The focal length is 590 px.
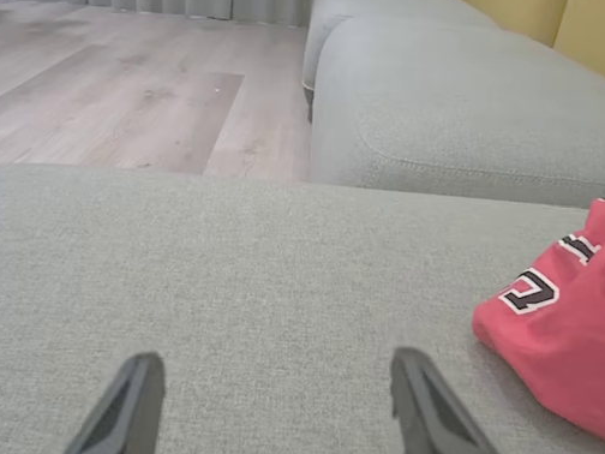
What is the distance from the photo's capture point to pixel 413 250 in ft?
1.28

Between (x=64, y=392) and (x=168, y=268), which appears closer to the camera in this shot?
(x=64, y=392)

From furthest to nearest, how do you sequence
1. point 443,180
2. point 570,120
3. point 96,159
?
point 96,159 → point 570,120 → point 443,180

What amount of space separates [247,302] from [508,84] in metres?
0.78

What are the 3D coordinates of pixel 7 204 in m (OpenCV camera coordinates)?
(-0.210, -0.016, 0.414)

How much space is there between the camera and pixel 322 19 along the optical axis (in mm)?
1980

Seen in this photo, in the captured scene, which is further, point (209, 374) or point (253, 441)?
point (209, 374)

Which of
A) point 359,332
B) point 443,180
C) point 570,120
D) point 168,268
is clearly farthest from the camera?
point 570,120

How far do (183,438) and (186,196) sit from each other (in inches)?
9.71

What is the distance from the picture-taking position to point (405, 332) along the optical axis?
0.995ft

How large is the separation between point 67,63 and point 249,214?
7.454 ft

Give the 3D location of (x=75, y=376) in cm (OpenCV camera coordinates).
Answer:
(-10.3, 6.7, 25.4)

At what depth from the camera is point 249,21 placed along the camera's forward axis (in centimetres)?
384.2

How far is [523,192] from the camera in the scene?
722mm

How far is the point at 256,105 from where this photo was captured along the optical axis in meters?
2.11

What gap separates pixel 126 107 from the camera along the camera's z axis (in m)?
1.96

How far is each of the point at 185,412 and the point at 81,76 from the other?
222.2 cm

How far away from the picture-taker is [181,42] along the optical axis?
3007 millimetres

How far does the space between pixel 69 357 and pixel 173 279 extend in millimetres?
83

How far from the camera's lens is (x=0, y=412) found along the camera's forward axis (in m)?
0.23

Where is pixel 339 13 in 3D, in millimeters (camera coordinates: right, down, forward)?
(103, -618, 1837)

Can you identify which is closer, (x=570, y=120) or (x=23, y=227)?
(x=23, y=227)

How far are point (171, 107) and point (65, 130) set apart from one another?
1.284 feet
